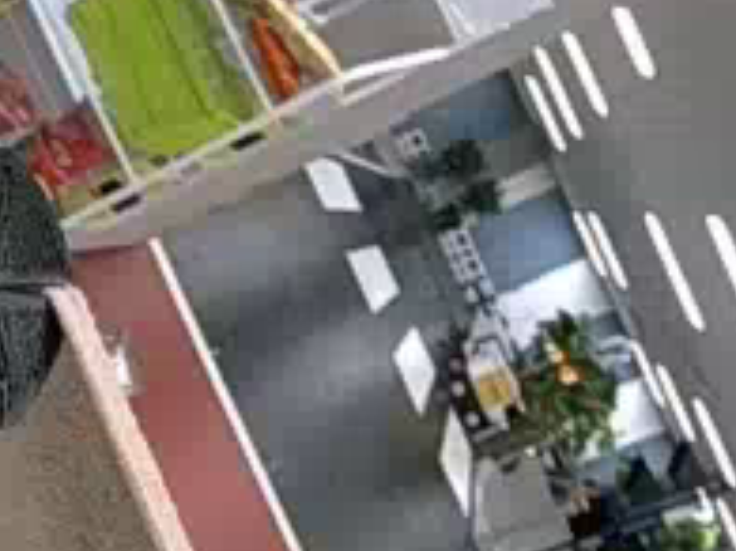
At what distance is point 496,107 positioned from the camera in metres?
10.117

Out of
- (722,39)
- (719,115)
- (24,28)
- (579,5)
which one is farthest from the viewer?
(719,115)

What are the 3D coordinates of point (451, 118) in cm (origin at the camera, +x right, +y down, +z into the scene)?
(102.1, -194.5, 1022.2)

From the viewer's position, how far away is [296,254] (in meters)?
5.151

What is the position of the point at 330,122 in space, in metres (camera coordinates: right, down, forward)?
(-0.109, -0.434, 2.327)

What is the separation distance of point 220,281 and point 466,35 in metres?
2.297

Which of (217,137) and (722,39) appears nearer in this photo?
(217,137)

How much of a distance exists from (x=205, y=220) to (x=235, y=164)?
4.930ft

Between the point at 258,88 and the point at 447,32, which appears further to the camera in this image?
the point at 447,32

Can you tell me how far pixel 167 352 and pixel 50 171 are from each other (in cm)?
135.2

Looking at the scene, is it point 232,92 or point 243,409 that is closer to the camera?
point 232,92

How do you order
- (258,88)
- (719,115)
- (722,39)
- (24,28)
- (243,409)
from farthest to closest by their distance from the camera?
(719,115) > (722,39) > (243,409) > (24,28) > (258,88)

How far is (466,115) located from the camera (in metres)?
10.178

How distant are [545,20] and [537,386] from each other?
282.64 inches

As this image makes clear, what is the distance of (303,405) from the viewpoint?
3984 millimetres

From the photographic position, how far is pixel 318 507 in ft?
11.673

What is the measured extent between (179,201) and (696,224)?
540.6 centimetres

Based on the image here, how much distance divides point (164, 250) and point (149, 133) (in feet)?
5.765

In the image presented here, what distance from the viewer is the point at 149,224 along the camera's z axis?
2649 millimetres

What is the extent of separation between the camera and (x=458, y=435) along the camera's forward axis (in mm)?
7825

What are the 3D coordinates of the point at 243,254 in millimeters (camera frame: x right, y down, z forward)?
(-635, -105, 4143)

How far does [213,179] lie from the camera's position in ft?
7.796

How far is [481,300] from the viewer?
1006.9 cm
